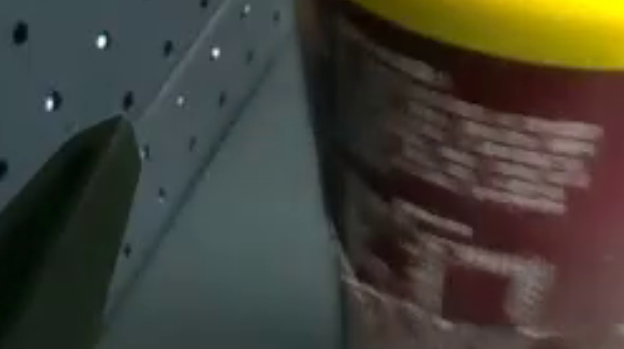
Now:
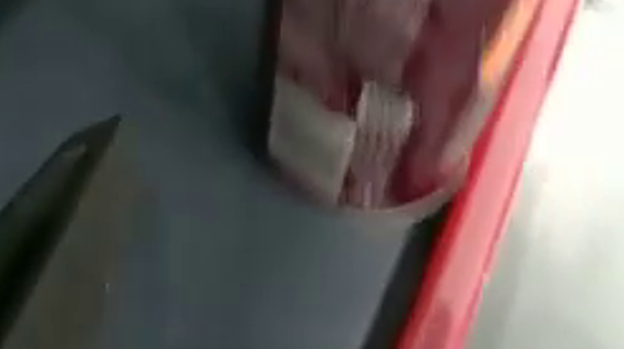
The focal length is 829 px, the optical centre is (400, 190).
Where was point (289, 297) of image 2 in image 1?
out of view
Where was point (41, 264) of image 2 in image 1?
on the gripper
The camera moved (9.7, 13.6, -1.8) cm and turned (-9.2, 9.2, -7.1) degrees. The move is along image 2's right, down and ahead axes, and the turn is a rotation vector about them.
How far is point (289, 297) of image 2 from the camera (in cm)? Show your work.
Same point in image 1: out of view, so can't triangulate
Estimated depth ~ 21.7 cm
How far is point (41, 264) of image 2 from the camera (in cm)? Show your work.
Same point in image 1: it moves with the camera, so can't triangulate
Estimated depth ~ 9.0 cm
